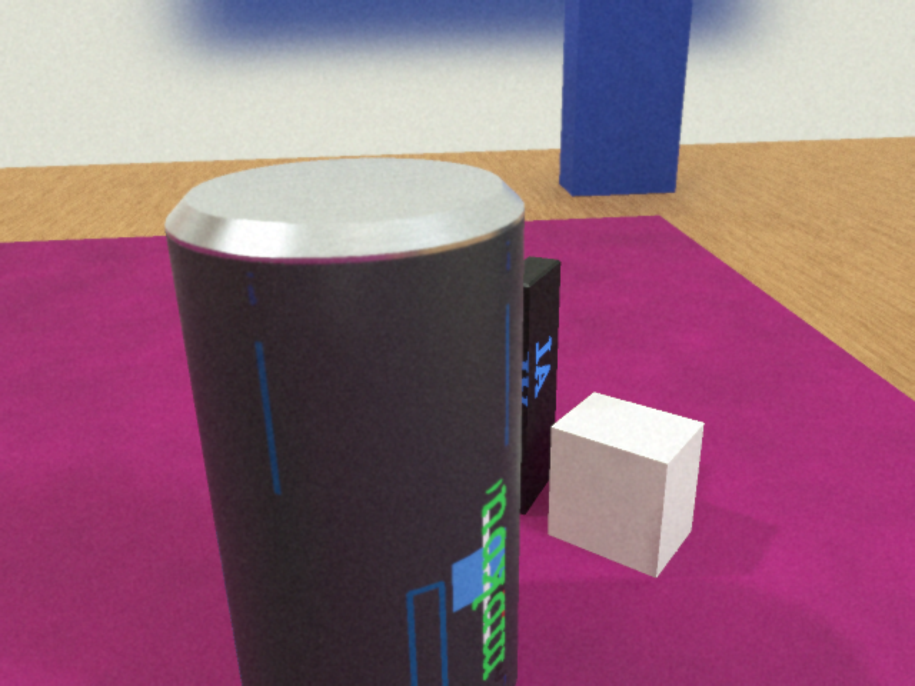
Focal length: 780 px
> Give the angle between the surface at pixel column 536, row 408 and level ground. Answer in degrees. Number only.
90
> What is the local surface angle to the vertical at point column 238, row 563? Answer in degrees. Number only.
0
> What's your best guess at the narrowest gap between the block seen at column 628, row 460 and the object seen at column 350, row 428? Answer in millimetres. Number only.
40
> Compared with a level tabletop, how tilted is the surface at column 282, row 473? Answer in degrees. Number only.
90
